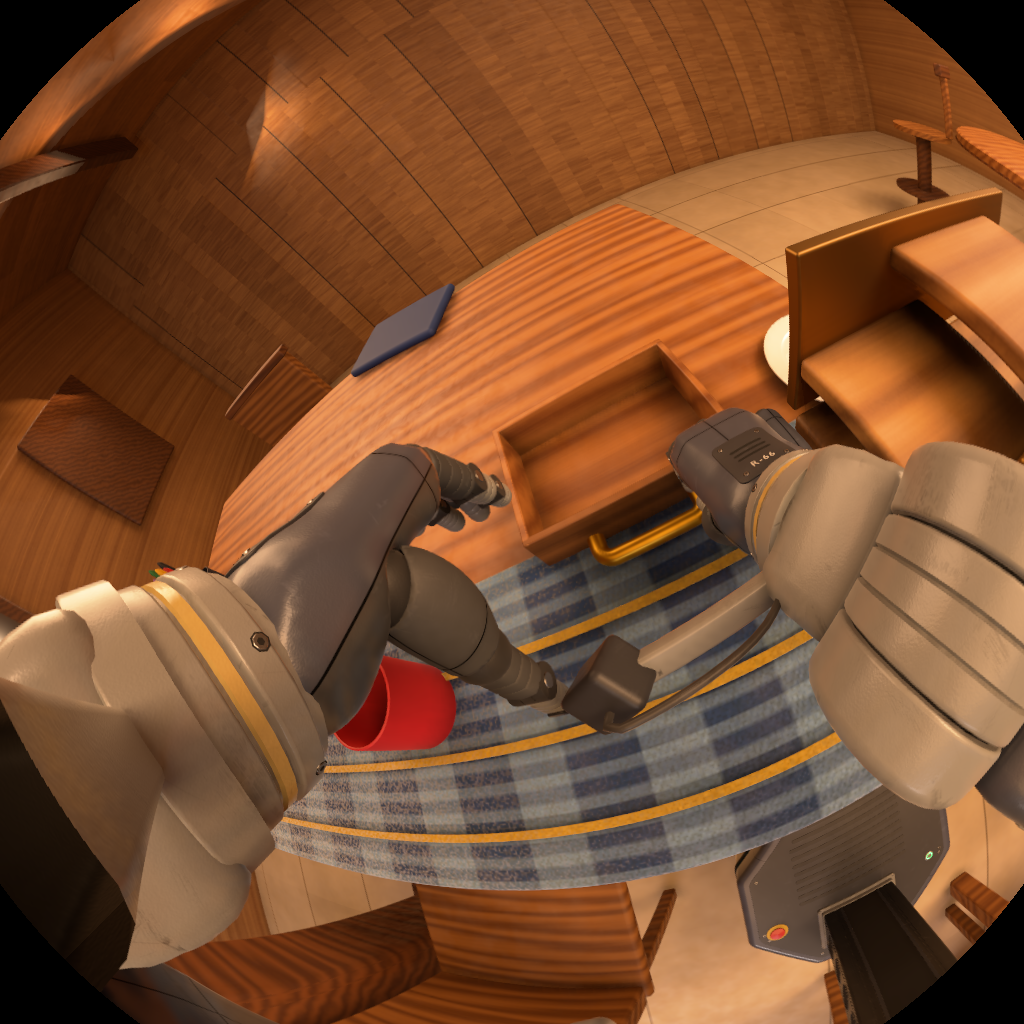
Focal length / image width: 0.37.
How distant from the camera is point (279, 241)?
208.9 cm

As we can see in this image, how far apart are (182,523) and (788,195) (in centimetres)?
494.4

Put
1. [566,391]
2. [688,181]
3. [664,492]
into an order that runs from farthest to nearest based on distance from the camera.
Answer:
[688,181] > [566,391] > [664,492]

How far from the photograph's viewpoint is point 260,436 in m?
1.566

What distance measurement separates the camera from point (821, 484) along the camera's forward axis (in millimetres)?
92

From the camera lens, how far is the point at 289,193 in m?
1.806

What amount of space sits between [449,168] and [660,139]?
5.877ft

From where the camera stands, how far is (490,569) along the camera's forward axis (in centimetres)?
43.1

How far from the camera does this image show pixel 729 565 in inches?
11.44

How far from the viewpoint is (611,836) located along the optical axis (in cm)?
23.1

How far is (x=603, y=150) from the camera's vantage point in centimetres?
201.5

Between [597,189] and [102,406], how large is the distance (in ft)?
14.096

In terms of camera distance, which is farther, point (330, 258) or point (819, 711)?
point (330, 258)

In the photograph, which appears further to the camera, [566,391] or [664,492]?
[566,391]

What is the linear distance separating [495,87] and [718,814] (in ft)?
11.621

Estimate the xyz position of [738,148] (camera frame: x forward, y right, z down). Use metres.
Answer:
(1.897, 2.087, -3.349)

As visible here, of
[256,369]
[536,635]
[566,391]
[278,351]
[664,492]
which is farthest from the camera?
[256,369]

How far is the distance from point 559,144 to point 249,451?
3828 millimetres

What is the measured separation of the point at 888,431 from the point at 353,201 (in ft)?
10.875

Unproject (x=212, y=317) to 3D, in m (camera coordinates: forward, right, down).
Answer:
(2.346, -2.671, -1.735)

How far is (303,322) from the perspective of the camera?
2.733 metres

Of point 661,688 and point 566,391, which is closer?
point 661,688

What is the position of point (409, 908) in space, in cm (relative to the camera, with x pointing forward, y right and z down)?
(66.0, -30.4, 117.8)
